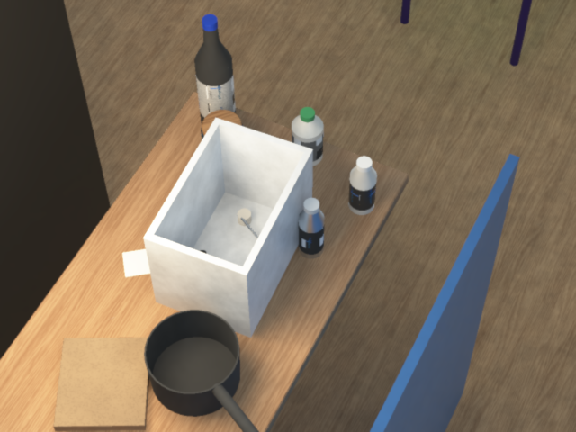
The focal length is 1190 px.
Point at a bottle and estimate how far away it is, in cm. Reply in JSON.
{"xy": [213, 71], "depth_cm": 237.7}
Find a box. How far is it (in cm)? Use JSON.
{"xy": [102, 384], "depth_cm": 217.2}
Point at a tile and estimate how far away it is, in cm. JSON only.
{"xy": [136, 263], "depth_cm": 234.3}
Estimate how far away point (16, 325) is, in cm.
296.6
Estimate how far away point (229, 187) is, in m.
2.42
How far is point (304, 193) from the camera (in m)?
2.28
